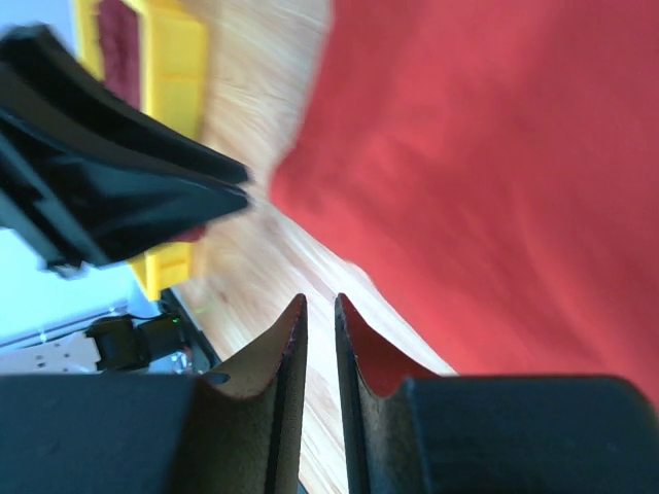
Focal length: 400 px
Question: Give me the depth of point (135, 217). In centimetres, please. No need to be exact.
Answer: approx. 20 centimetres

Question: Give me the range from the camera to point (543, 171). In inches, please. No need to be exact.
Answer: approx. 6 inches

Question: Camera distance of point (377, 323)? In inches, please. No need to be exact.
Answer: approx. 12 inches

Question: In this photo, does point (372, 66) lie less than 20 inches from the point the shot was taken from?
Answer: yes

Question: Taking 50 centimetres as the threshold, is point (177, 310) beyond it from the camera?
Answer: yes

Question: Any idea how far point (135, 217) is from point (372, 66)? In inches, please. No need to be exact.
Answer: approx. 6 inches

